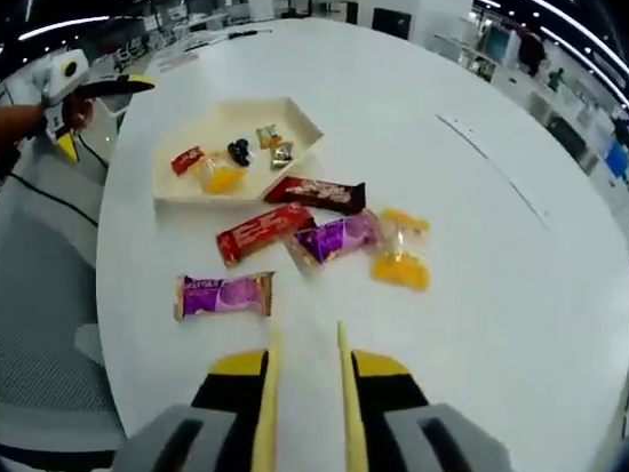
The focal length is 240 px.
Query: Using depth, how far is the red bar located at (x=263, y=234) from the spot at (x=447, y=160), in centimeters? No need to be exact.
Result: 27 cm
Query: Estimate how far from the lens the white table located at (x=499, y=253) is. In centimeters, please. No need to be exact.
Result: 21 cm
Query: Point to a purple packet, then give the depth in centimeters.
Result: (x=224, y=295), 17 cm
